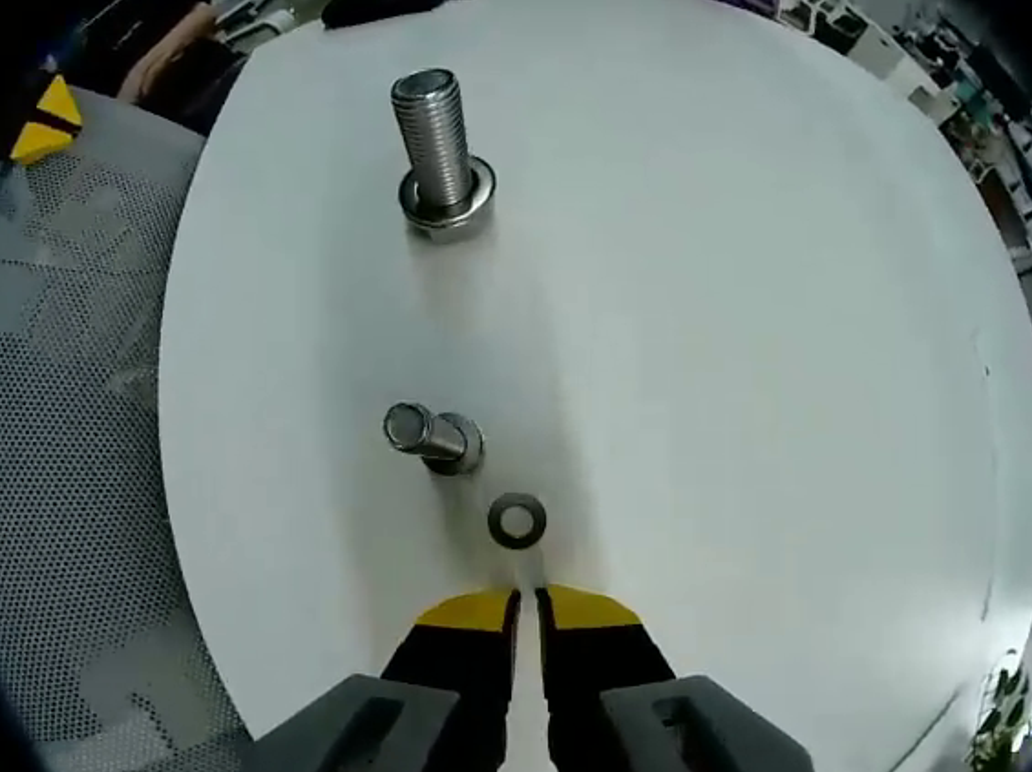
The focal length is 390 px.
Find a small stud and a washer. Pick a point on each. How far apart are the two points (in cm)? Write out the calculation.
Small stud: at (431, 437), depth: about 7.1 cm
Washer: at (517, 521), depth: about 12.4 cm
Difference across the image: about 3.4 cm
Depth difference = 12.4 - 7.1 = 5.3 cm
Total distance = sqrt(difference across the image^2 + depth difference^2) = sqrt(3.4^2 + 5.3^2) = 6.3 cm
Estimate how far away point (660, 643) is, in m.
0.119
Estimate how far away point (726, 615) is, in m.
0.119
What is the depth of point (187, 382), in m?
0.130
